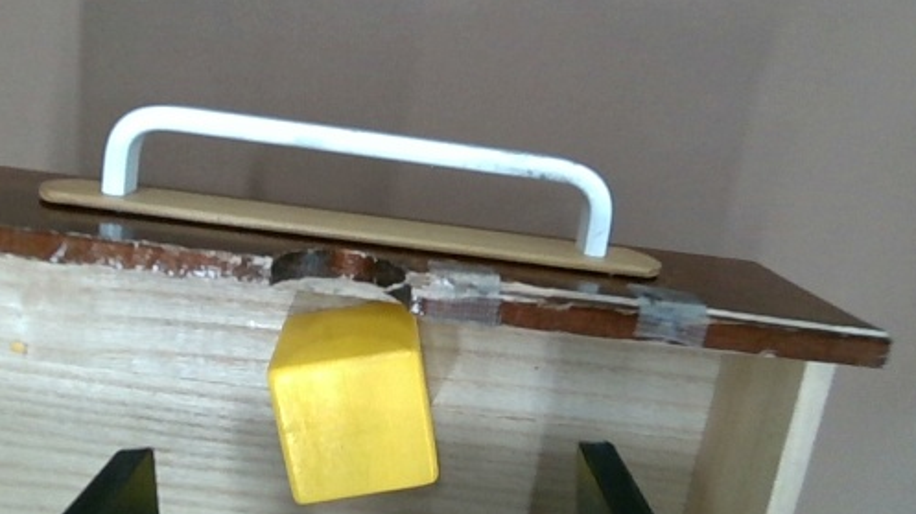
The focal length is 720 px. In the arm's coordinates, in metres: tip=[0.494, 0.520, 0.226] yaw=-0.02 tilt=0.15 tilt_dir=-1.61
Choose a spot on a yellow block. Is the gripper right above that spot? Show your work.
Yellow block: pixel (347, 380)
Where the gripper would land: (380, 329)
Error right in the picture ≈ -0.011 m
Error up in the picture ≈ -0.012 m
Picture right, in the arm's axes = (cos(yaw), sin(yaw)) = (cos(-0.02), sin(-0.02)) = (1.000, -0.020)
Picture up, in the arm's axes = (-sin(yaw), cos(yaw)) = (0.020, 1.000)
Move = error right × picture right + error up × picture up = -0.011 × (1.000, -0.020) + (-0.012) × (0.020, 1.000) = (-0.011, -0.012) m
Goal = tip + move = (0.494, 0.520) + (-0.011, -0.012) = (0.483, 0.508) m
Distance to move = √((-0.011)² + (-0.012)²) = 0.016 m
Lined up (within 0.02 m)? 0.016 < 0.02, so yes
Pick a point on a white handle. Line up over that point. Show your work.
White handle: pixel (179, 120)
Where the gripper would land: (380, 329)
Error right in the picture ≈ -0.061 m
Error up in the picture ≈ 0.067 m
Picture right, in the arm's axes = (cos(yaw), sin(yaw)) = (cos(-0.02), sin(-0.02)) = (1.000, -0.020)
Picture up, in the arm's axes = (-sin(yaw), cos(yaw)) = (0.020, 1.000)
Move = error right × picture right + error up × picture up = -0.061 × (1.000, -0.020) + 0.067 × (0.020, 1.000) = (-0.060, 0.068) m
Goal = tip + move = (0.494, 0.520) + (-0.060, 0.068) = (0.434, 0.588) m
Distance to move = √((-0.060)² + 0.068²) = 0.091 m
Lined up to begin with (within 0.02 m)? 0.091 ≥ 0.02, so no
